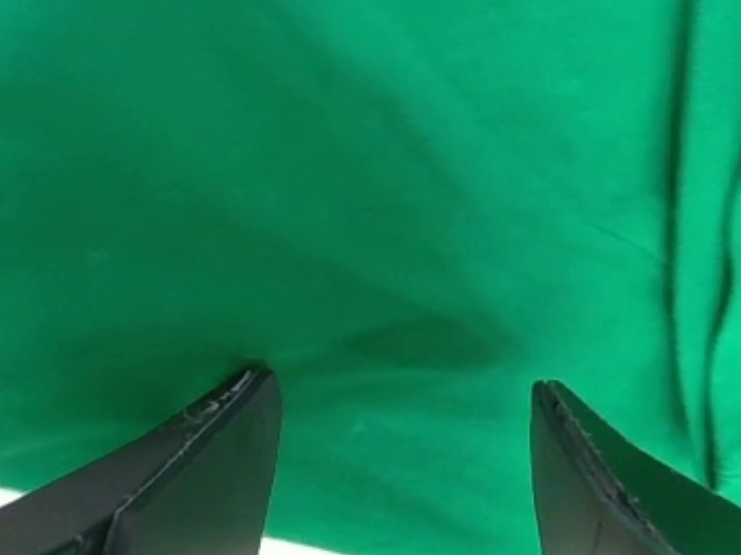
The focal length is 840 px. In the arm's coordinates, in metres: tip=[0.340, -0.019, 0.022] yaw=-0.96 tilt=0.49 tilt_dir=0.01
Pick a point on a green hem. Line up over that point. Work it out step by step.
Green hem: at (389, 541)
Spot straight below the gripper: (384, 364)
Offset right in the image: about 0.000 m
Offset up in the image: about -0.044 m
Image right, in the arm's axes = (cos(yaw), sin(yaw)) = (cos(-0.96), sin(-0.96)) = (0.574, -0.819)
Image up, in the arm's axes = (-sin(yaw), cos(yaw)) = (0.819, 0.574)
Move = offset right * image right + offset up * image up = 0.000 * (0.574, -0.819) + (-0.044) * (0.819, 0.574) = (-0.036, -0.025) m
New position = tip + move = (0.340, -0.019) + (-0.036, -0.025) = (0.304, -0.044) m
Length of the move = sqrt((-0.036)^2 + (-0.025)^2) = 0.044 m
Already lined up (within 0.02 m)? 0.044 >= 0.02, so no
